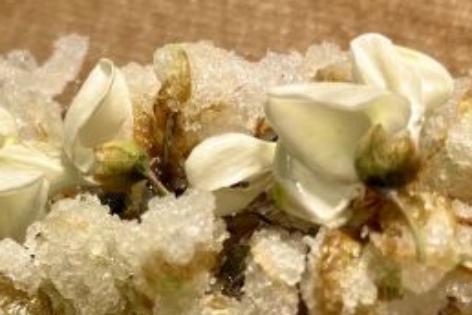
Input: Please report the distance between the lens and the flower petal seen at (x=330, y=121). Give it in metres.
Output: Maybe 0.214 m.
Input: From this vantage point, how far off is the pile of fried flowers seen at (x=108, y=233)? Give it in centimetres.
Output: Maybe 22.2 cm.
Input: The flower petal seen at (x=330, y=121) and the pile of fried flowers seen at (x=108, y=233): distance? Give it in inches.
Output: roughly 1.1 in
